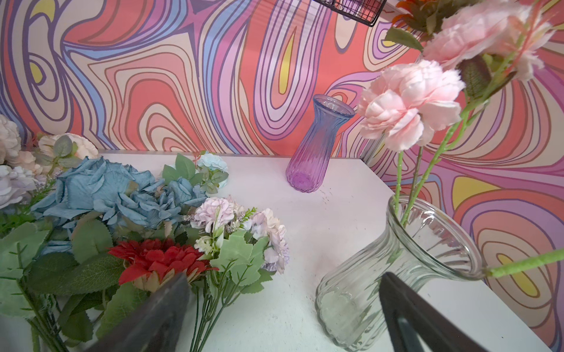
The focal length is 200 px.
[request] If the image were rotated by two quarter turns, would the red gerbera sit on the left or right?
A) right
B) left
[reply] A)
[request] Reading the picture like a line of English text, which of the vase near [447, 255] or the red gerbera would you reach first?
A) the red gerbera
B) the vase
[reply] A)
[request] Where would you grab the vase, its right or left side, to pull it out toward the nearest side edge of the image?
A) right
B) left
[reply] A)
